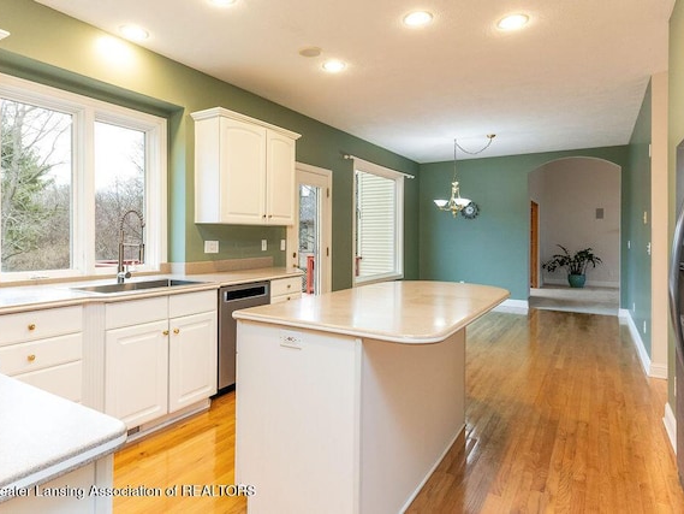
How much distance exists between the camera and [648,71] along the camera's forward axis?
3660mm

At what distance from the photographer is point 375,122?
5175 millimetres

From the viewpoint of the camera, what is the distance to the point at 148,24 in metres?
2.77

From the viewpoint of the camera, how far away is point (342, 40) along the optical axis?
3046 mm

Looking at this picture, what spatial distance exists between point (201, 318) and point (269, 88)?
220cm

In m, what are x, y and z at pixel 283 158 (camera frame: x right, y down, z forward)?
(-0.53, -0.89, 3.99)

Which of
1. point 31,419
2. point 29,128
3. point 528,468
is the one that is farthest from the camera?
point 29,128

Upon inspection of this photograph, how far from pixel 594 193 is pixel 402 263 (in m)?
6.15

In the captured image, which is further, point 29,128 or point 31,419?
point 29,128

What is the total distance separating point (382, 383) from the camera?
1.73 meters

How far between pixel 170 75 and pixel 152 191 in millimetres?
897

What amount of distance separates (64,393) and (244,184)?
6.55ft

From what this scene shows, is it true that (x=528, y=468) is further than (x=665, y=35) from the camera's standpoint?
No

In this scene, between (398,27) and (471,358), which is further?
(471,358)

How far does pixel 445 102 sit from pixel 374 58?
1.34m

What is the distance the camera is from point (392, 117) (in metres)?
4.99

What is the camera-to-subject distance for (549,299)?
8551 millimetres

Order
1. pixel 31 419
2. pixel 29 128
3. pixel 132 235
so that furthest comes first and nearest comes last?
pixel 132 235 → pixel 29 128 → pixel 31 419

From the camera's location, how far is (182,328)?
2.80 m

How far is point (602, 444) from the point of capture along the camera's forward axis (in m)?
2.59

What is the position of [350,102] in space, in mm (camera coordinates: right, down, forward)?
(81, -1540, 4450)

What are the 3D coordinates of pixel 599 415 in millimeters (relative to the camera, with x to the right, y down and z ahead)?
(1711, 1057, 3015)

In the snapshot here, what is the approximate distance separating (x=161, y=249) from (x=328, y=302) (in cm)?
195
